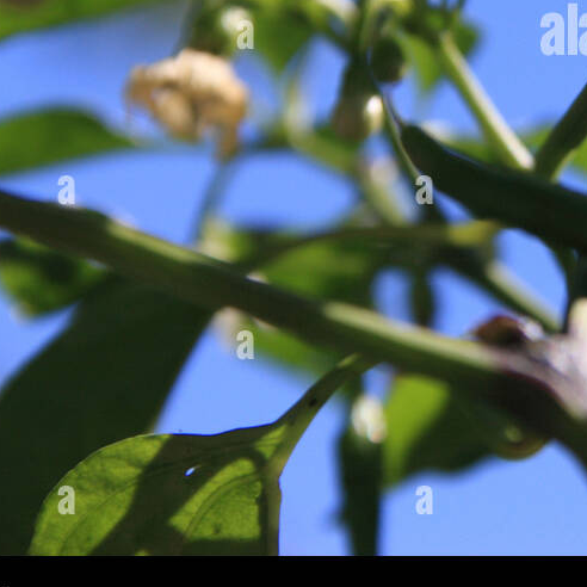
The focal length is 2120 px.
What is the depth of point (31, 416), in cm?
28.0
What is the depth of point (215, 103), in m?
0.343
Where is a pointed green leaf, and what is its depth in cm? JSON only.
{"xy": [180, 490], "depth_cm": 23.7}
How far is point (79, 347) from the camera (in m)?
0.287
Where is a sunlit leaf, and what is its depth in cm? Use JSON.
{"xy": [70, 411], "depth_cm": 28.0}
